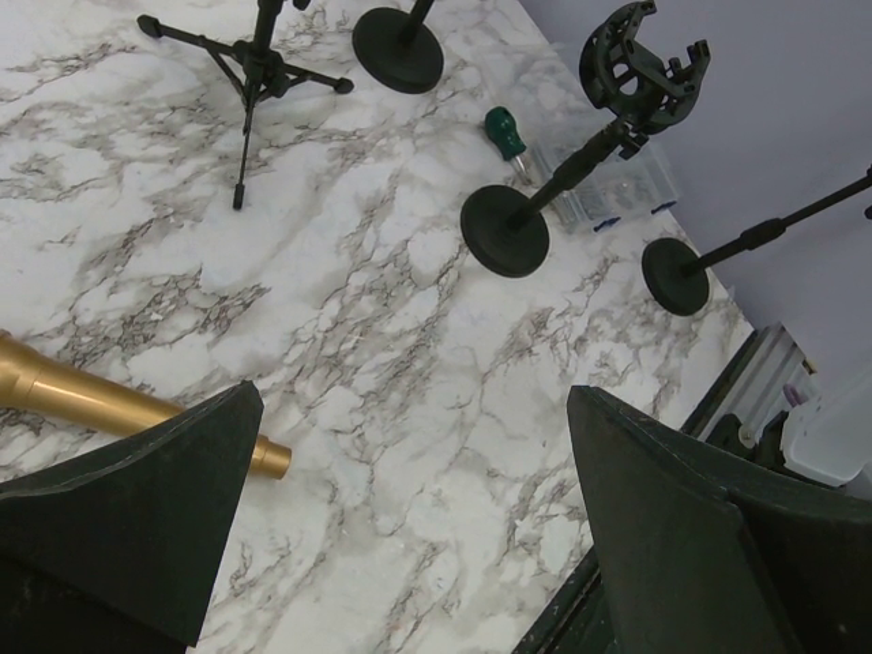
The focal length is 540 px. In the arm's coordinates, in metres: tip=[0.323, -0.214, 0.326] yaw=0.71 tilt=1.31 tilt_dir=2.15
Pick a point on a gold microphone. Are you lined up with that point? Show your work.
Gold microphone: pixel (41, 384)
Where the gripper would land if it went straight down: (257, 503)
Offset right in the picture ≈ -0.146 m
Offset up in the picture ≈ 0.062 m
Picture right, in the arm's axes = (cos(yaw), sin(yaw)) = (cos(0.71), sin(0.71)) = (0.758, 0.652)
Picture up, in the arm's axes = (-sin(yaw), cos(yaw)) = (-0.652, 0.758)
Move = offset right · picture right + offset up · picture up = -0.146 · (0.758, 0.652) + 0.062 · (-0.652, 0.758) = (-0.151, -0.048) m
Goal = tip + move = (0.323, -0.214) + (-0.151, -0.048) = (0.172, -0.262) m
Length of the move = √((-0.151)² + (-0.048)²) = 0.158 m
Lined up (within 0.02 m)? 0.158 ≥ 0.02, so no
